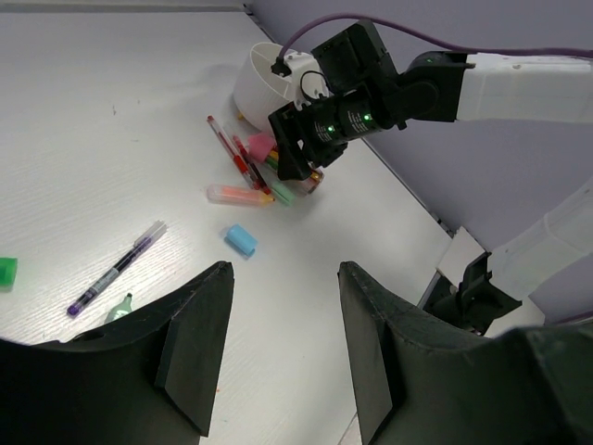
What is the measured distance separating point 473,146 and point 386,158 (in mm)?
192

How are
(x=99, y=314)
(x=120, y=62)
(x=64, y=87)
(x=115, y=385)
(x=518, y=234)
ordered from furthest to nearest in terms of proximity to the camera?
(x=518, y=234) > (x=120, y=62) > (x=64, y=87) > (x=99, y=314) > (x=115, y=385)

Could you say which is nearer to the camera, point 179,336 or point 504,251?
point 179,336

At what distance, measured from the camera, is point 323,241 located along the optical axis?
57.1 cm

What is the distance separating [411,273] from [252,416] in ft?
1.260

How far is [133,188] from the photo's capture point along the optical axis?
0.445 meters

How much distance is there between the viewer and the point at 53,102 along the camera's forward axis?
44.8 centimetres

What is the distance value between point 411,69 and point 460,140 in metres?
0.434

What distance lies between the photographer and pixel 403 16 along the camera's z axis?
0.712 m

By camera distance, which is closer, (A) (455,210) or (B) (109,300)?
(B) (109,300)

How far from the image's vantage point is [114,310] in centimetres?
35.3

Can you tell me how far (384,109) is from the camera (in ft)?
1.351

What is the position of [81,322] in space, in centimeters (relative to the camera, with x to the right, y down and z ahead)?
(-20.7, 8.9, 34.0)

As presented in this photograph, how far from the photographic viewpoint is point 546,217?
0.443 metres

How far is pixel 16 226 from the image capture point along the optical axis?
1.162 feet

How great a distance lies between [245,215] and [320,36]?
535 mm

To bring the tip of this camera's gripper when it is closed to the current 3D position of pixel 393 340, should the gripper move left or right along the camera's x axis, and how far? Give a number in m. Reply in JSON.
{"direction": "right", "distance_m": 0.024}

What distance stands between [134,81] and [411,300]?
0.558 m

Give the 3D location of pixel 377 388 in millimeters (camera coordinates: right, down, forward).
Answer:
(17, 35, 79)

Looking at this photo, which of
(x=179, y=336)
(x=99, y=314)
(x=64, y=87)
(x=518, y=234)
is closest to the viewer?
(x=179, y=336)

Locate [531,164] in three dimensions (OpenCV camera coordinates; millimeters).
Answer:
(450, -123, 696)

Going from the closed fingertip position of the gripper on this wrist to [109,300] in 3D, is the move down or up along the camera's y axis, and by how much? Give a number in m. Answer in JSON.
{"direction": "down", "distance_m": 0.057}

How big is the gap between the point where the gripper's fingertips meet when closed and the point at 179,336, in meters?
0.069

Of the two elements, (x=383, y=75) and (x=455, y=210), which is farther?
(x=455, y=210)

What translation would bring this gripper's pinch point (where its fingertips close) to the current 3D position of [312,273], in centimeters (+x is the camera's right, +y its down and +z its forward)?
(2.5, 5.0, 37.6)

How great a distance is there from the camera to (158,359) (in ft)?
0.243

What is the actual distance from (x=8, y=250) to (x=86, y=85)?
0.261 m
